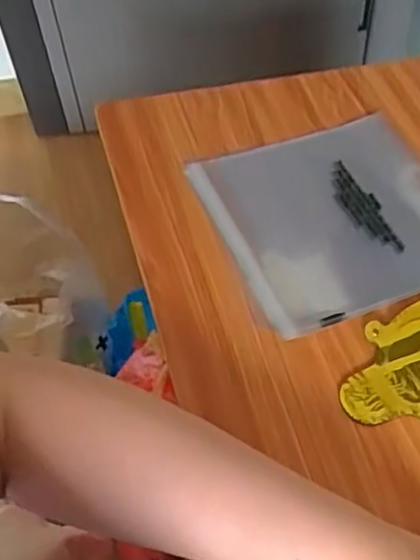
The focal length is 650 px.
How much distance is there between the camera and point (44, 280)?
4.704ft

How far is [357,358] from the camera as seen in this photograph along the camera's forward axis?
45.8cm

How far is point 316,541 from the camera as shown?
326mm

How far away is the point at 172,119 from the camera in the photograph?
0.65 meters

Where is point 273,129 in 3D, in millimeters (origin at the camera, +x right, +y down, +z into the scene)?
(64, -140, 650)

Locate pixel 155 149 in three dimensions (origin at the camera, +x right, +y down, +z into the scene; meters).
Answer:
(-0.047, -0.119, 0.657)

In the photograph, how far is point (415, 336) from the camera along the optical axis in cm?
46.0

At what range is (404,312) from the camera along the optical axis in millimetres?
471

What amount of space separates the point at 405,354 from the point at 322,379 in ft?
0.21

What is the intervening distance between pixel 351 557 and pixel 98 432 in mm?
151

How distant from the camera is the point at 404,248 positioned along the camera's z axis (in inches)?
20.70

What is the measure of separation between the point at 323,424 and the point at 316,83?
367 mm

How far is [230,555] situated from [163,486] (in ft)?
0.18

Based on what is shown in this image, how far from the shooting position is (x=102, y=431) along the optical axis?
1.155 ft

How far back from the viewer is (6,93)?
5.969 feet

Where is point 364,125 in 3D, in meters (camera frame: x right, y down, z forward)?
(0.144, -0.140, 0.613)
